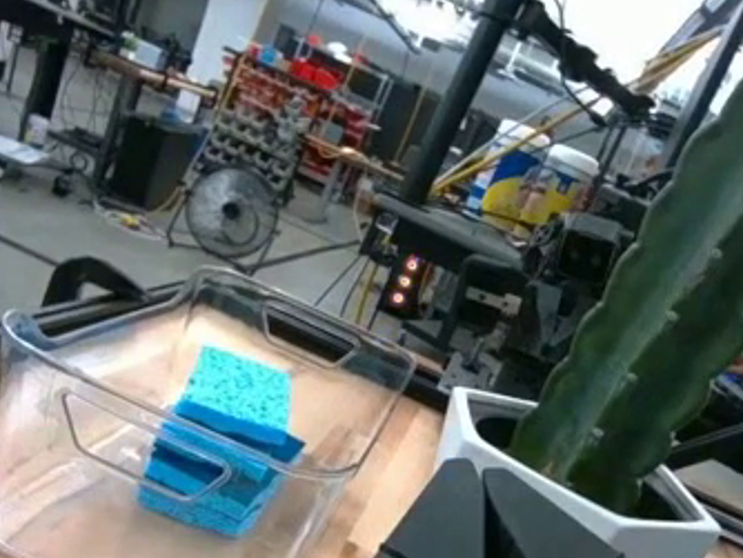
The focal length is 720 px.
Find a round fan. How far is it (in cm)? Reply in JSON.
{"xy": [230, 210], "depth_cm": 315.8}
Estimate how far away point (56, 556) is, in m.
0.345
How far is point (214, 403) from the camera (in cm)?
41.5
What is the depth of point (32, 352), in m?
0.295
